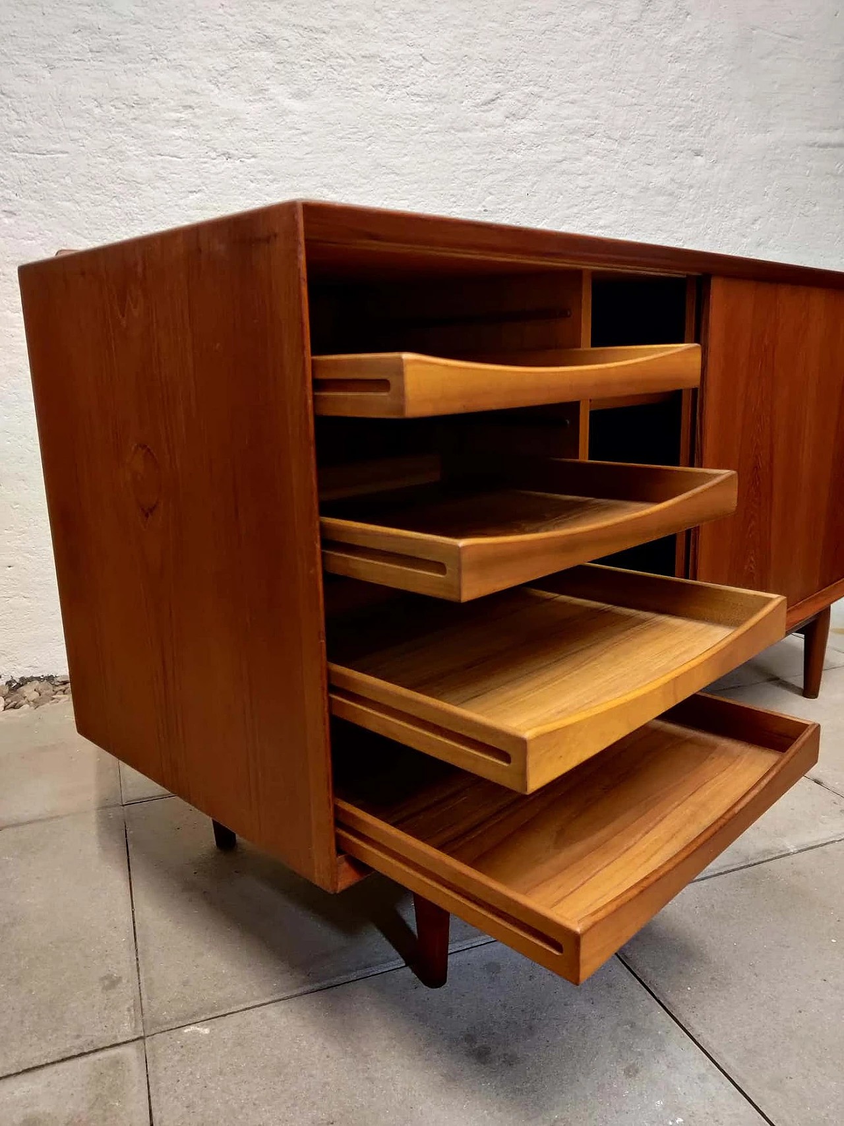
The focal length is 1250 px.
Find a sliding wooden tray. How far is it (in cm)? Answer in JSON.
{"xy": [571, 828], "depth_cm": 108.0}
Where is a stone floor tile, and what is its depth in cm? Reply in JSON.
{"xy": [244, 922], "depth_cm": 123.1}
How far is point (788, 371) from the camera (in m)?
1.47
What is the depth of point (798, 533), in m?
1.58
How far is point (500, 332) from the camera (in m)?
1.24
